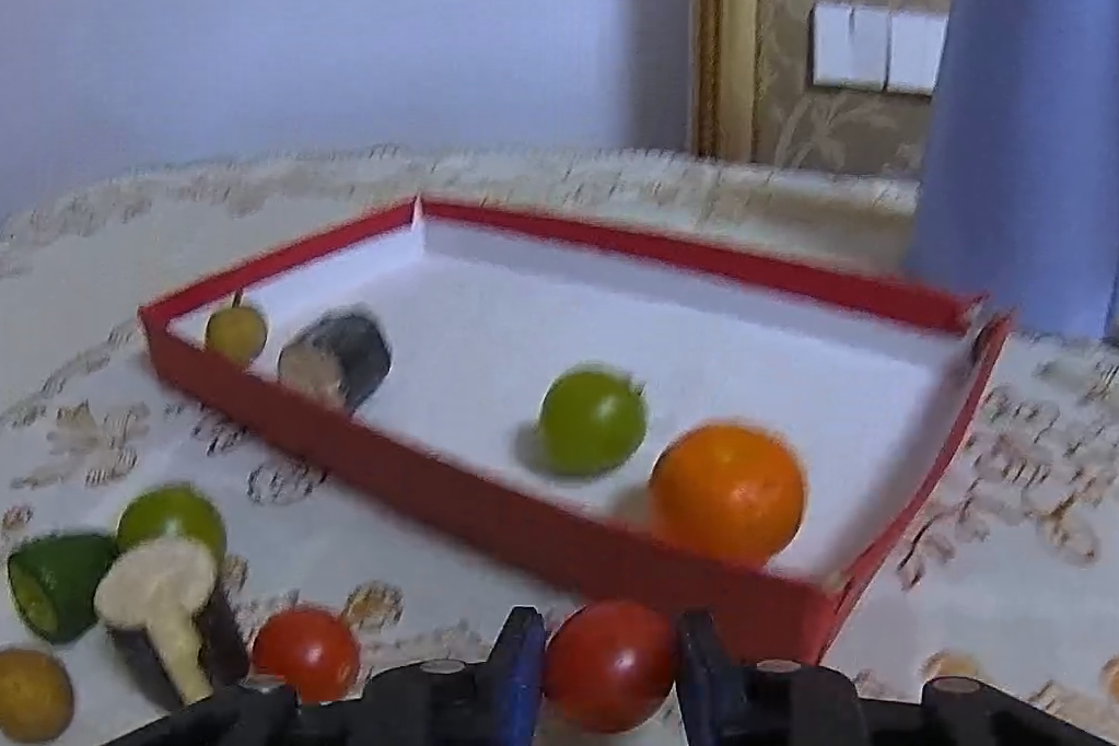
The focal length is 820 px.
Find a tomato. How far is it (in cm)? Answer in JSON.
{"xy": [614, 653], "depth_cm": 12.5}
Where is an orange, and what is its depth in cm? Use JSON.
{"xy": [729, 490], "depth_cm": 21.1}
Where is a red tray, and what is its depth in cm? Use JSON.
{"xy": [869, 372], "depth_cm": 32.0}
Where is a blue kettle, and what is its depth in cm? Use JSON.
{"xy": [1051, 189], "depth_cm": 33.9}
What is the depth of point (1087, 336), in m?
0.363
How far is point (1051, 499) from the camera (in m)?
0.253
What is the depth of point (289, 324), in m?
0.377
